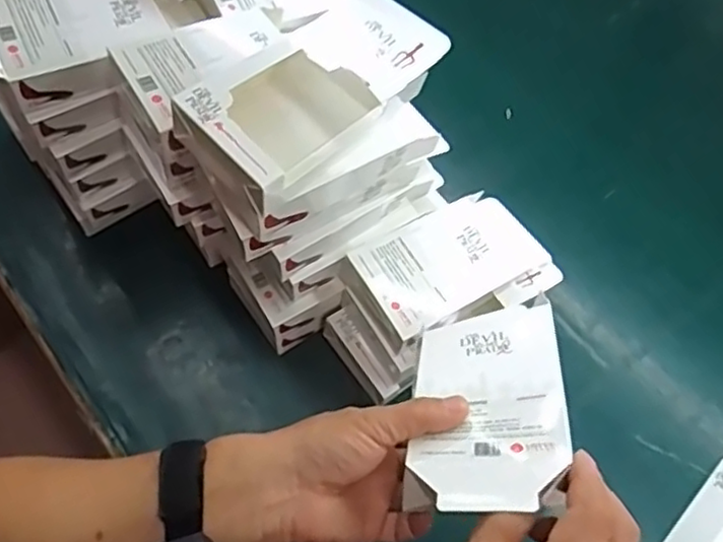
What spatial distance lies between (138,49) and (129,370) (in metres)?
0.31

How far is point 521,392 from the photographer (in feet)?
1.42

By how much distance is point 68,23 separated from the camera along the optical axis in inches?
22.38

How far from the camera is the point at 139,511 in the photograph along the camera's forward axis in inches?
15.00

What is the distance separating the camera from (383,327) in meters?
0.59

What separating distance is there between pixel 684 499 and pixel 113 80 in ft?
2.06

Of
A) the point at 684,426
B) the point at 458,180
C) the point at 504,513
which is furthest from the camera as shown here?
the point at 458,180

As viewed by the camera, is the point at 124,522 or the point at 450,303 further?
the point at 450,303

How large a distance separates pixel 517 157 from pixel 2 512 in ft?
2.10

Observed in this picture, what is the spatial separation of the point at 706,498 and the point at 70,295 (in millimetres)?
646

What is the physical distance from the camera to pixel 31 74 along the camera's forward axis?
0.54 metres

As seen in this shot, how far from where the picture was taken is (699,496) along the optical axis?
2.041 feet

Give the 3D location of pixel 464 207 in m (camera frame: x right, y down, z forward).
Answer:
(0.096, -0.059, 0.635)

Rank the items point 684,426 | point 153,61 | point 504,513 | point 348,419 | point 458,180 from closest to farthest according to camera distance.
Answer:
point 504,513 < point 348,419 < point 153,61 < point 684,426 < point 458,180

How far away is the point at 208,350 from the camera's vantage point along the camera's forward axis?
0.69 metres

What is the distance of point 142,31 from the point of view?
1.885ft

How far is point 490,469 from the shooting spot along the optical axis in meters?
0.39

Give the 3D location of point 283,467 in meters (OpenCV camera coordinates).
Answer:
(-0.045, 0.114, 0.394)

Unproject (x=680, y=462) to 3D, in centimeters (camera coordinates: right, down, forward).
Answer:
(30.1, 18.0, 64.3)

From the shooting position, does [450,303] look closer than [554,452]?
No

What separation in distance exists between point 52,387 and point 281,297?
1.06 metres

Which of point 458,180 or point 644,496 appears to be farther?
point 458,180

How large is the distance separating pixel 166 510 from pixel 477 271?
0.34 m
